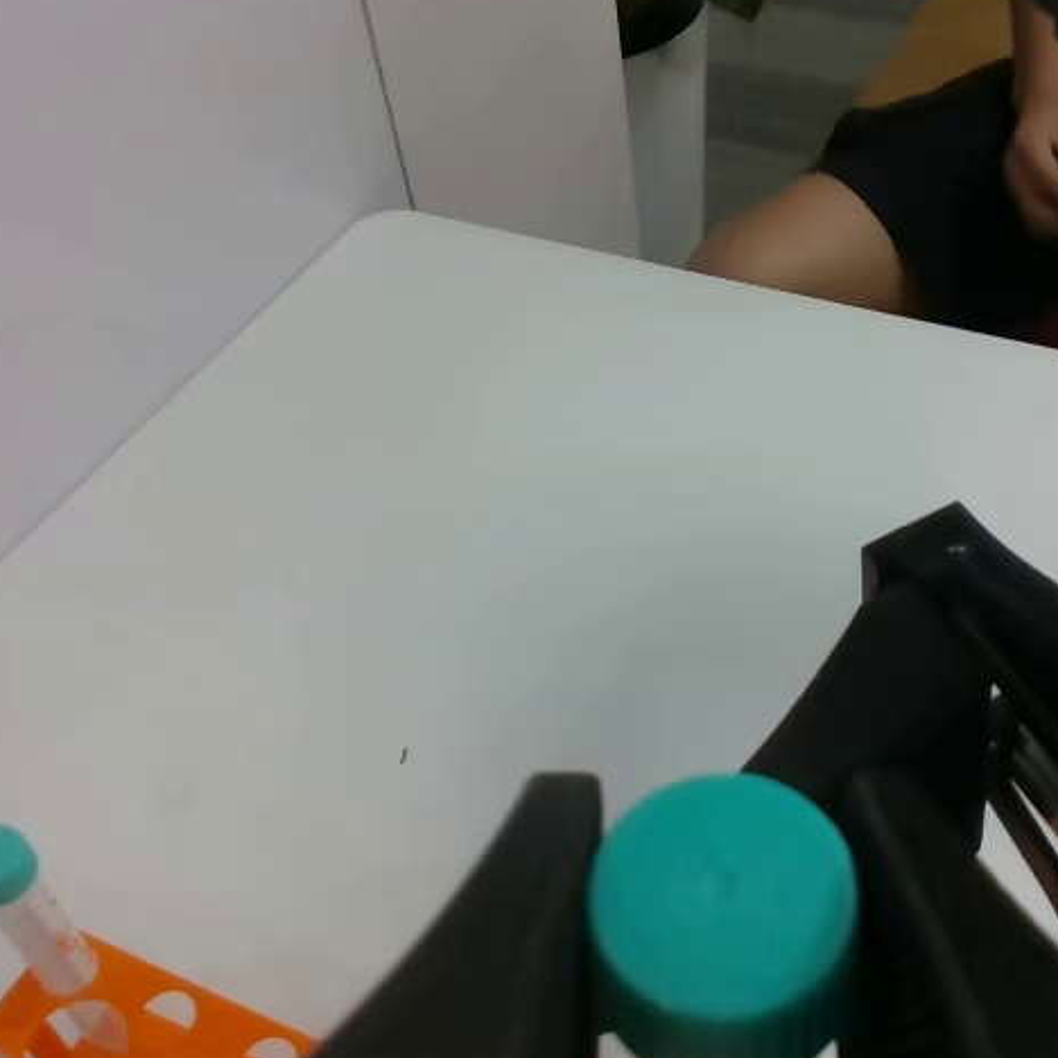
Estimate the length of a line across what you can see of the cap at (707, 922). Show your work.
Actual size: about 1.9 cm
Edges: (588, 922), (857, 922)
Size in pixels = 857 - 588 = 269 px
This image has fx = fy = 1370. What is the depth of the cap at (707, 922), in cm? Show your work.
Depth = focal length * actual size / size in pixels = 1370 * 1.9 / 269 = 9.7 cm
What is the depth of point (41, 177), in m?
0.551
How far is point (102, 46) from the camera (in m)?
0.559
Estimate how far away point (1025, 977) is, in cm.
8.8
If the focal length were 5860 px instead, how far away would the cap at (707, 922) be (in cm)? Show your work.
Depth = focal length * actual size / size in pixels = 5860 * 1.9 / 269 = 41.4 cm
